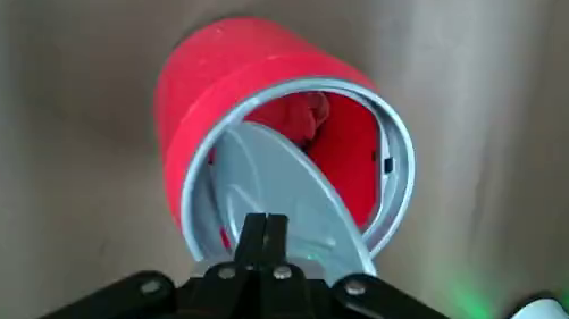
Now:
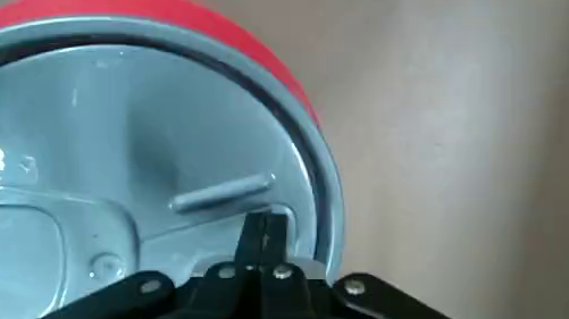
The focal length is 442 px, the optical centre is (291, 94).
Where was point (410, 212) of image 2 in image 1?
[432, 158]
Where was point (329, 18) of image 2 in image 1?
[371, 24]
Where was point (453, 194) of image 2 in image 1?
[463, 142]
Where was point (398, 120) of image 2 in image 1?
[421, 92]
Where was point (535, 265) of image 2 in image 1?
[524, 189]
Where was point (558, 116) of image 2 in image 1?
[537, 78]
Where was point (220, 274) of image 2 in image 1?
on the gripper
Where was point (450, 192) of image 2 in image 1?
[460, 140]
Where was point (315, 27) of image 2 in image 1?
[361, 31]
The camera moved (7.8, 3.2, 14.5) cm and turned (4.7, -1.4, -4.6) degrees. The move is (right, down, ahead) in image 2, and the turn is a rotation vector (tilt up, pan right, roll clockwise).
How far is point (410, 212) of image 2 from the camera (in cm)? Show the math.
Match in image 1: (432, 158)
Lens distortion: small
Corrected for the turn = (432, 158) rotated by (-4.7, 1.4, 4.6) degrees = (439, 208)
Disparity in x = 439 − 410 = 29 px
Pixels from centre = 439 − 291 = 148 px
Depth = (focal length × move right − pixels from centre × move ahead) ÷ disparity = (442 × 7.8 − 148 × 14.5) ÷ 29 = (3447.6 − 2146) ÷ 29 = 1301.6 ÷ 29 = 44.9 cm
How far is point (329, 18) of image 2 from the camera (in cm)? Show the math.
Match in image 1: (371, 24)
Lens distortion: small
Corrected for the turn = (371, 24) rotated by (-4.7, 1.4, 4.6) degrees = (385, 68)
Disparity in x = 385 − 329 = 56 px
Pixels from centre = 385 − 291 = 94 px
Depth = (focal length × move right − pixels from centre × move ahead) ÷ disparity = (442 × 7.8 − 94 × 14.5) ÷ 56 = (3447.6 − 1363) ÷ 56 = 2084.6 ÷ 56 = 37.2 cm
